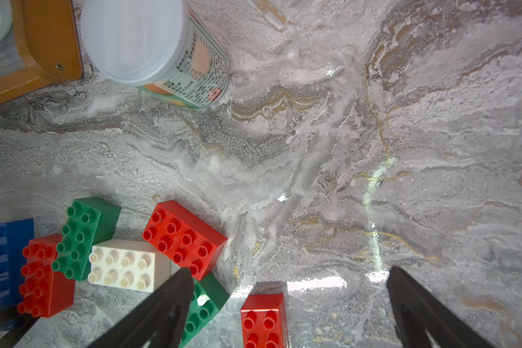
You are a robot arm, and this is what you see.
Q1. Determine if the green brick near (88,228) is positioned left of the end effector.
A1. Yes

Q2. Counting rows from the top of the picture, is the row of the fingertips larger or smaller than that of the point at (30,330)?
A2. Smaller

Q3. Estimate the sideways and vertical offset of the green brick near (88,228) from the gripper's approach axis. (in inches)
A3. Left by 7.1 inches, then down by 1.6 inches

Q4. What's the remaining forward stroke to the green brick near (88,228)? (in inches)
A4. 2.9 inches

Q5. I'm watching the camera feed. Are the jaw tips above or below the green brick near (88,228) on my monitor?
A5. Below

